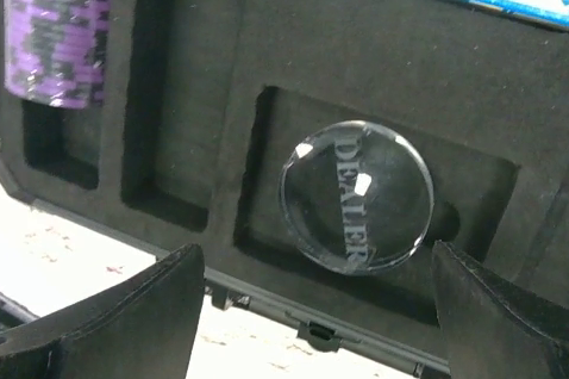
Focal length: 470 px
The side of the gripper that the black case near (566, 143) is on is the right.
In the pointing direction, the distance still to close between the jaws and the black case near (566, 143) is 0.8 in.
